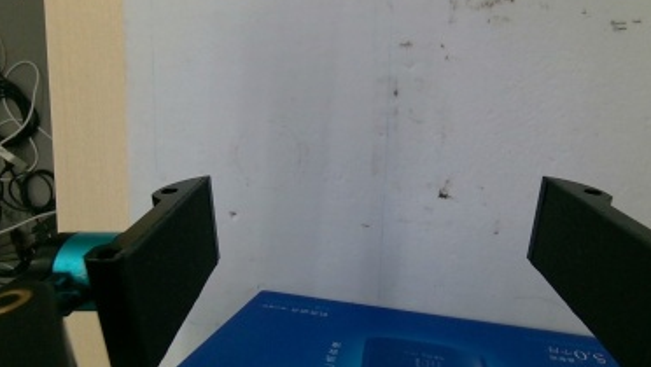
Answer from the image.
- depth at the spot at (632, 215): 23 centimetres.
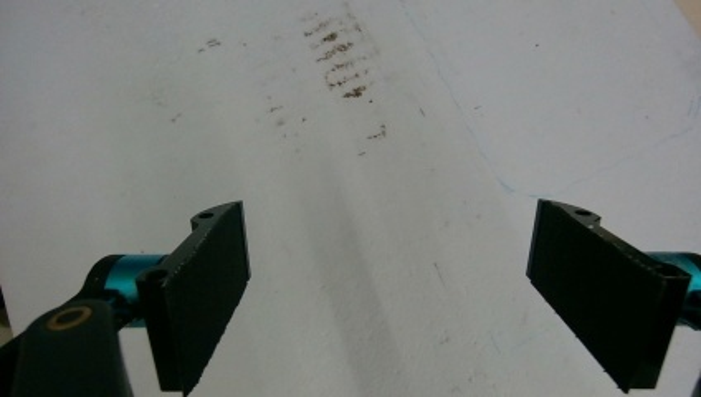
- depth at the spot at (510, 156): 24 centimetres.
